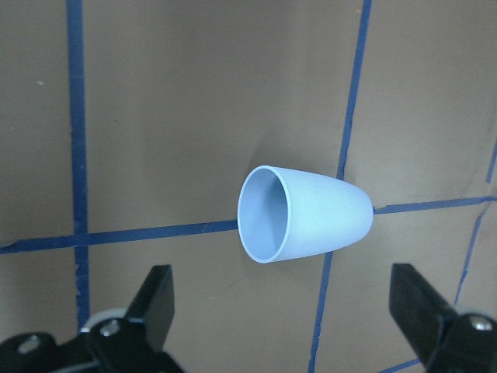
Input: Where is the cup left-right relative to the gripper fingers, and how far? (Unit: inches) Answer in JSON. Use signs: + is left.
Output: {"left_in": -0.6}
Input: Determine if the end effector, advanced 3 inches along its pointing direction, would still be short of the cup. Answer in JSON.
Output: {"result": true}
